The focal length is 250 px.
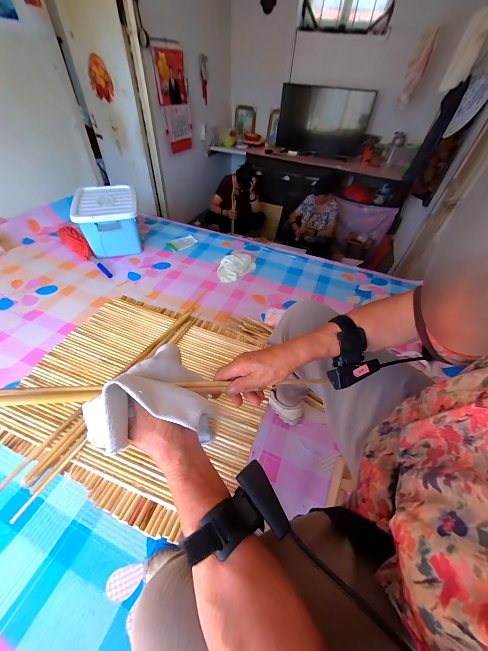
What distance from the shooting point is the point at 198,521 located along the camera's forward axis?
23.1 cm

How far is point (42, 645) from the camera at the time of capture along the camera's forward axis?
45.1cm

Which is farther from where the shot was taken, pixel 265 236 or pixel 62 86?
pixel 265 236

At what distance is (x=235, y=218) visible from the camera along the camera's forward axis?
2178 millimetres

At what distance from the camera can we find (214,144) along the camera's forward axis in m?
2.303

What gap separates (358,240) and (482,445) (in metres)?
2.313

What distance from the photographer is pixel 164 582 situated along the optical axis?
0.768 feet

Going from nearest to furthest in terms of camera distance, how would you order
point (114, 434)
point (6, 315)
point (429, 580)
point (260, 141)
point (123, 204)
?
point (429, 580), point (114, 434), point (6, 315), point (123, 204), point (260, 141)

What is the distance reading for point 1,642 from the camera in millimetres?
442

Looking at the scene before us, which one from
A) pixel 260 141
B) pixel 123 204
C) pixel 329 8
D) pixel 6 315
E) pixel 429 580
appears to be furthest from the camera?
pixel 260 141

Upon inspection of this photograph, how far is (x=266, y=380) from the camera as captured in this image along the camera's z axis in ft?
1.086

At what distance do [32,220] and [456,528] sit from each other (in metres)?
1.936

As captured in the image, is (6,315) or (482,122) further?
(482,122)

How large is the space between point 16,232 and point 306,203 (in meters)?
1.989

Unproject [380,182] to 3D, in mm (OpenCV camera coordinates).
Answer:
(1114, -1161, 1995)

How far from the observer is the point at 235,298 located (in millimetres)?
1135

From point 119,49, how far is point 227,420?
92.52 inches

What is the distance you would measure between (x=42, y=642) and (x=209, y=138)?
2905mm

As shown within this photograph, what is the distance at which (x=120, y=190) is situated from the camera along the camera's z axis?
1.282 meters

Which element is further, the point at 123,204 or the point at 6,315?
the point at 123,204

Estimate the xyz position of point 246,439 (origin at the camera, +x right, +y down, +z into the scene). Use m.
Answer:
(0.004, 0.221, 0.474)

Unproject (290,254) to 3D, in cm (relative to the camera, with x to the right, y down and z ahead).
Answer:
(26.2, -39.5, 137.3)

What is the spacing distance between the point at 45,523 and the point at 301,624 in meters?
0.661
